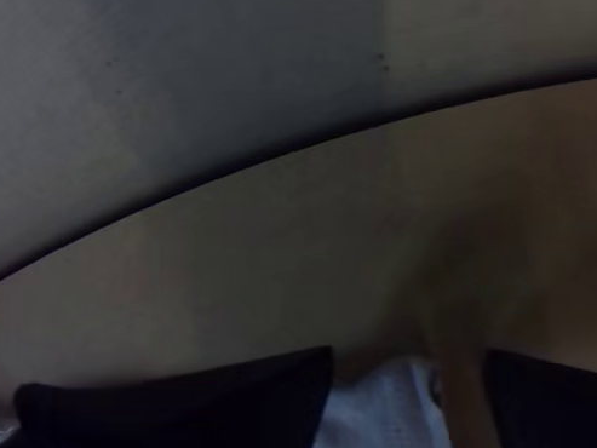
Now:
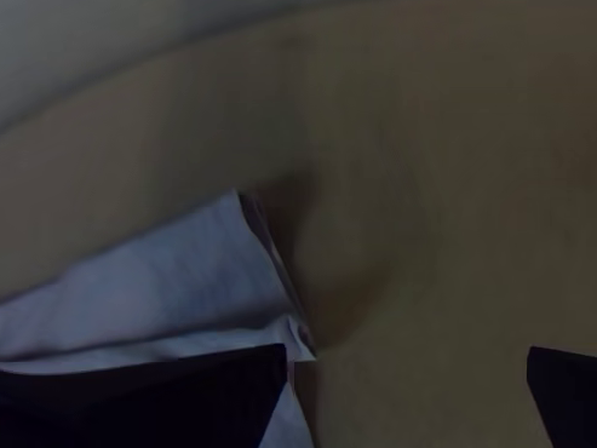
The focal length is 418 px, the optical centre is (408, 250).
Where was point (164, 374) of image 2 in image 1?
on the gripper
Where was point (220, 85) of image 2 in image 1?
[253, 350]
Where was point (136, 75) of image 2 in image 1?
[93, 266]
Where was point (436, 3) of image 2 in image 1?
out of view
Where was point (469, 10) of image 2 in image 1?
out of view
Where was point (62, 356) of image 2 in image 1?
out of view
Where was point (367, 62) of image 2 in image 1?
out of view
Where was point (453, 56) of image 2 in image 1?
out of view
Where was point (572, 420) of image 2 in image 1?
on the gripper
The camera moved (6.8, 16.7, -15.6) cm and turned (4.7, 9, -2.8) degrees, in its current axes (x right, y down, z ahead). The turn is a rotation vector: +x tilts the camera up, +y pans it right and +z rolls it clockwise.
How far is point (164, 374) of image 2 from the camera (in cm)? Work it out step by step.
Match in image 1: it moves with the camera, so can't triangulate
Depth ≈ 6.3 cm
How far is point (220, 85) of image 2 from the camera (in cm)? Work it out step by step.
Match in image 1: (253, 350)
Lens distortion: too large to triangulate
Depth ≈ 27.5 cm
